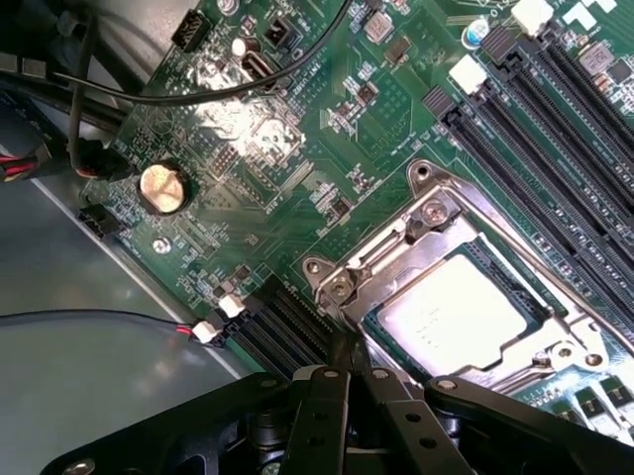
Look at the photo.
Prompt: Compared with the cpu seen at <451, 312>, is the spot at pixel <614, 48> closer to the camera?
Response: yes

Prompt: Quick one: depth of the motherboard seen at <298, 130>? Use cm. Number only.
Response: 14.4

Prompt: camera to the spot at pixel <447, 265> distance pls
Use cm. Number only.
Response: 13.9

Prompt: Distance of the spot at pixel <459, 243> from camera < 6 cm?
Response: no

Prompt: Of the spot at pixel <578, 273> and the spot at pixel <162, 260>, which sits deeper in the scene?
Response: spot at pixel <162, 260>

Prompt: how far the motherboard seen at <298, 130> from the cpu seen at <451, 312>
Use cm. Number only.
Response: 8.8

